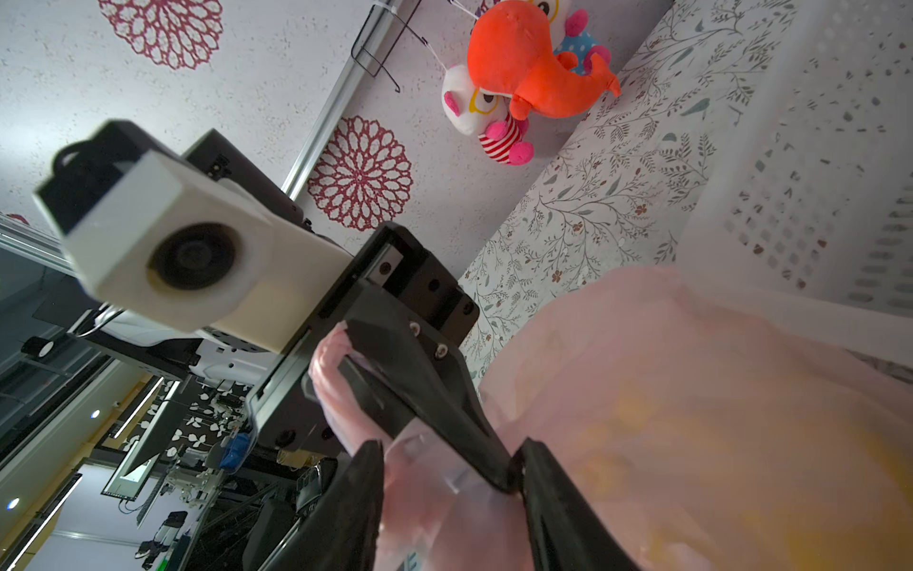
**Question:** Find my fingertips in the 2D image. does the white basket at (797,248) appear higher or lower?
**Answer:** higher

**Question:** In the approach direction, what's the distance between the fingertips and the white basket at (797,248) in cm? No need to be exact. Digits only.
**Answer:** 14

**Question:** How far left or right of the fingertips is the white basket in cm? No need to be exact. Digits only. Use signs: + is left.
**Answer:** -23

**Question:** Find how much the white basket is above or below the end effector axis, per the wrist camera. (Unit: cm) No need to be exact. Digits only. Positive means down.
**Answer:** -1

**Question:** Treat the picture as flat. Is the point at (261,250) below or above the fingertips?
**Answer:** above

